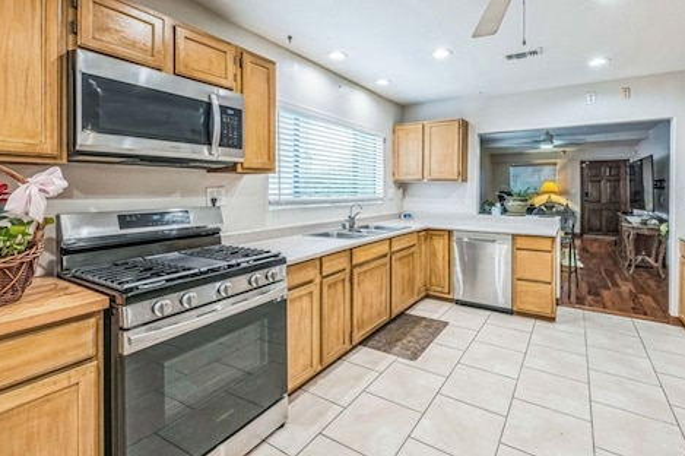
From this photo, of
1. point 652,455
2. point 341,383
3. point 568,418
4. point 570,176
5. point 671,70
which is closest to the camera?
point 652,455

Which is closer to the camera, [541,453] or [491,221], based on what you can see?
[541,453]

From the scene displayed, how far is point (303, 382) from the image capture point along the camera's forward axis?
7.86 feet

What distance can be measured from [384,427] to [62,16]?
2468mm

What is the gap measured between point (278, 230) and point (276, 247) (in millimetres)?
385

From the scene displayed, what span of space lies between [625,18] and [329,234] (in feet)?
9.31

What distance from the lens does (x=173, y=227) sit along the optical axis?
2203 millimetres

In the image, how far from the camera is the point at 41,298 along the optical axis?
146 cm

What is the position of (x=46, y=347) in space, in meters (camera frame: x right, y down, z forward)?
(-0.96, 0.38, 1.33)

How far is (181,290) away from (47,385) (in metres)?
0.47

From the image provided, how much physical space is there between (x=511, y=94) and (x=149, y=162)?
3.80 m

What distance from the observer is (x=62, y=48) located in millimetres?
1610

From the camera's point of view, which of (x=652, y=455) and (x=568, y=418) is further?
(x=568, y=418)

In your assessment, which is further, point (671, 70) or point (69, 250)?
point (671, 70)

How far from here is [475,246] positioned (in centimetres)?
364

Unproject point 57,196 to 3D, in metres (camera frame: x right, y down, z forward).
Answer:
(-1.34, -0.16, 1.87)

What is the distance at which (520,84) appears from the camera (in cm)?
361

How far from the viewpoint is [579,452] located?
1.70 m

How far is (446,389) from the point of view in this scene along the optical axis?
231 centimetres

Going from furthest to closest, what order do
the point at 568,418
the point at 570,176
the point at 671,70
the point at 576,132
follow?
1. the point at 570,176
2. the point at 576,132
3. the point at 671,70
4. the point at 568,418

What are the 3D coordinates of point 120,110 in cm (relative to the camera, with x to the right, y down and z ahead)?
(-100, -55, 173)

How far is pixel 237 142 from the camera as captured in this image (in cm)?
220

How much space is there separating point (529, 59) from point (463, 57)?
0.61m
